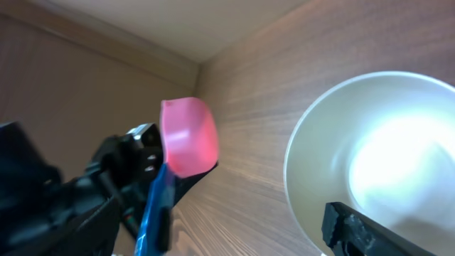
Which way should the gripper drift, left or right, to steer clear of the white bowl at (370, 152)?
left
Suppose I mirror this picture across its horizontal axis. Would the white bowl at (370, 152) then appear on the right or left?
right
